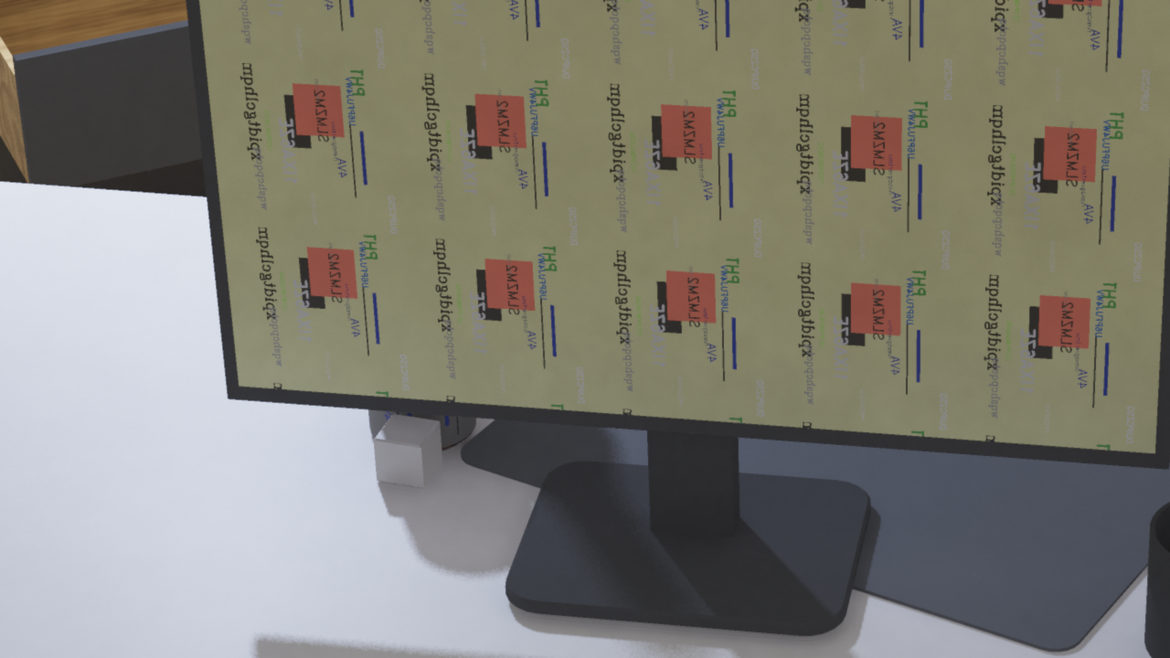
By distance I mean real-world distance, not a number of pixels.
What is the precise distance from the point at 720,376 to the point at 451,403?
180 mm

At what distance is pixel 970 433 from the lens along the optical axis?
224.6 cm

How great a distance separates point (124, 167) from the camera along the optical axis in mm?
3430

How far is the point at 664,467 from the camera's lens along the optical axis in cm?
231.7

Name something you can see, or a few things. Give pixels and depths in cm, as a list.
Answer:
- monitor [700, 254]: 221.9 cm

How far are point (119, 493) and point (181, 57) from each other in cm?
103.7

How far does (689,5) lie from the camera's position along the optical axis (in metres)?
2.134

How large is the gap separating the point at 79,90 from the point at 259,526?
3.537 feet

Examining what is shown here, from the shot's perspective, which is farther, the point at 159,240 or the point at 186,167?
the point at 186,167

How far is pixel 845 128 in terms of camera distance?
2155 mm

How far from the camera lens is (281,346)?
7.601 ft

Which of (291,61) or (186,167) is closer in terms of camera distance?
(291,61)

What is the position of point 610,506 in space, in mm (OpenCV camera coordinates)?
(17, 117, 2371)

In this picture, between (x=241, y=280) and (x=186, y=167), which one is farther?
(x=186, y=167)

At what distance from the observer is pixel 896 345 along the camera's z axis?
7.299ft

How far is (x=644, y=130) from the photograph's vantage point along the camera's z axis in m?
2.183

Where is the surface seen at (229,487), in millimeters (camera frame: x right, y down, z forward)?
(-241, 107, 2433)

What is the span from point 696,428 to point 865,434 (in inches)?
4.27
